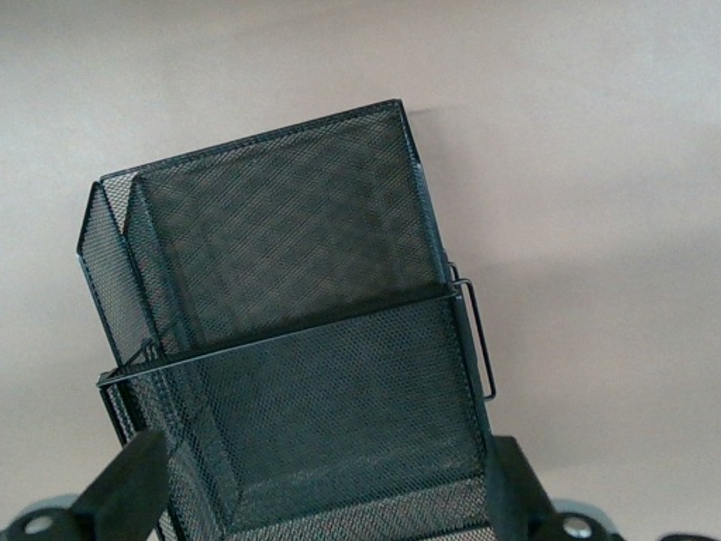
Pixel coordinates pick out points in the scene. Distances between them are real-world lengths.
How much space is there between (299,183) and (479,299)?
196 millimetres

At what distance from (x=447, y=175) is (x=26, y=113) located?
1.239ft

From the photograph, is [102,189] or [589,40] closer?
[102,189]

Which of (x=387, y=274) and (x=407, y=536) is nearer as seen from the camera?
(x=407, y=536)

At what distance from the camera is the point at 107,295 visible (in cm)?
39.3

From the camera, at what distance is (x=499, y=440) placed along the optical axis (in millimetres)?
144

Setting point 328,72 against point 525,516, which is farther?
point 328,72

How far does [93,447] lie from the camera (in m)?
0.54

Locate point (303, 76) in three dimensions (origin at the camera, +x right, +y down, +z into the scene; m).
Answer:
(-0.050, -0.169, 0.468)

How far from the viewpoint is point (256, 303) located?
1.675 ft

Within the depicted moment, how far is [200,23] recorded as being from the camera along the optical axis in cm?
46.0

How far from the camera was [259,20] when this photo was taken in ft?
1.51

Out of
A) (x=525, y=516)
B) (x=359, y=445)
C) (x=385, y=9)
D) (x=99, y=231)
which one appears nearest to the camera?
(x=525, y=516)

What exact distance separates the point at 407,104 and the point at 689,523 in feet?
1.65

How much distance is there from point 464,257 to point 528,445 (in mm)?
201

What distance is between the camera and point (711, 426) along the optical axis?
53.0 cm

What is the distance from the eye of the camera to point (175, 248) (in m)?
0.50

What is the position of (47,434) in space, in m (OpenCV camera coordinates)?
(-0.308, 0.161, 0.542)

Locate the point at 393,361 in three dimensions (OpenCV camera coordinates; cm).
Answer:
(3.1, 8.4, 51.0)

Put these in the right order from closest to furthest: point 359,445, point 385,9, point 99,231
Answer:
point 99,231 → point 385,9 → point 359,445

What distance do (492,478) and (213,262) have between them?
0.40 m

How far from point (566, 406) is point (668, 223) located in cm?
19.6

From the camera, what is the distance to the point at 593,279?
0.50 m
